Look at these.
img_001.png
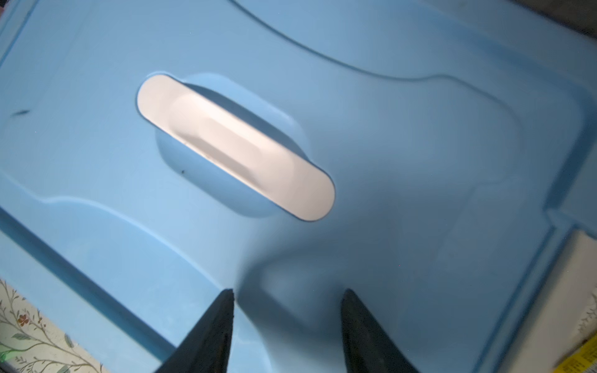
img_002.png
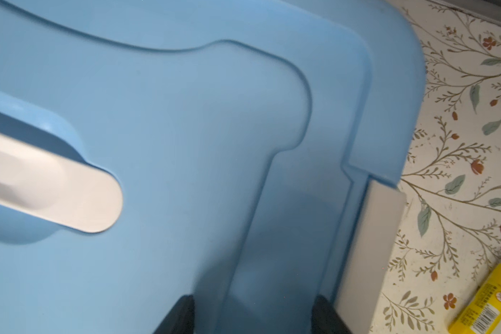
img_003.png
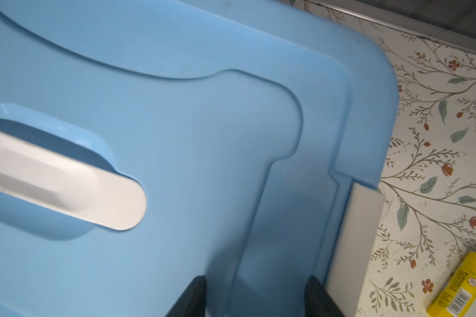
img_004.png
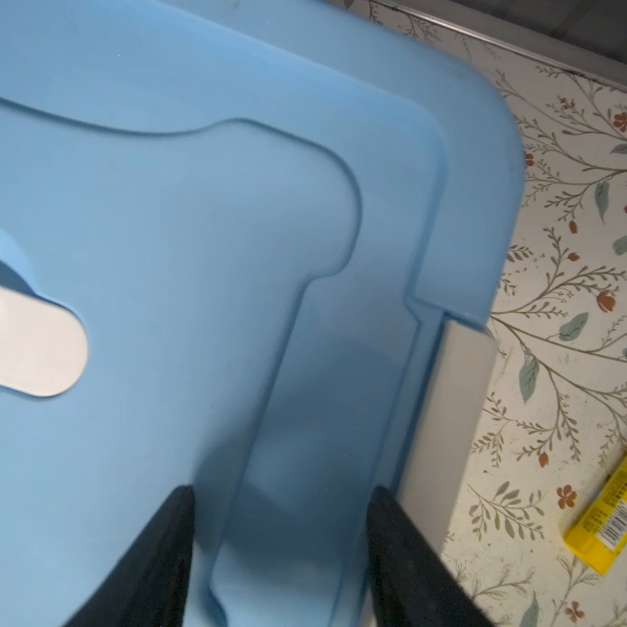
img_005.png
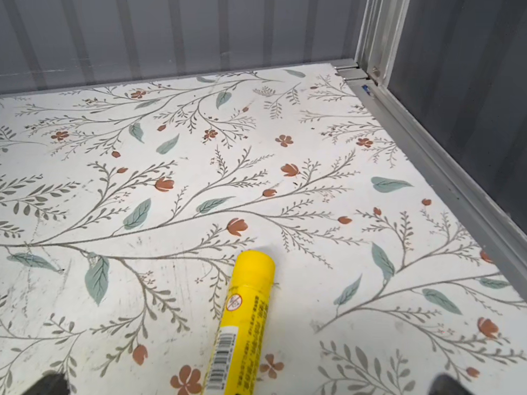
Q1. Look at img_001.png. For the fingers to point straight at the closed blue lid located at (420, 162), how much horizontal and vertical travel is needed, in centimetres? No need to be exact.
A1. Go 6 cm to the right and 5 cm up.

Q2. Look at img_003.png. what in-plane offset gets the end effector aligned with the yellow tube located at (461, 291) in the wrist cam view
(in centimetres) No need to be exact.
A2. Adjust 25 cm to the right and 14 cm down.

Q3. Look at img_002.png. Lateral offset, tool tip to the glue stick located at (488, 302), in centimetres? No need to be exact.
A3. It's 25 cm to the right.

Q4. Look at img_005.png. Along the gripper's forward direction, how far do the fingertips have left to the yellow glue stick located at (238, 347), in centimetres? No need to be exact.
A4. 6 cm from the fingertips.

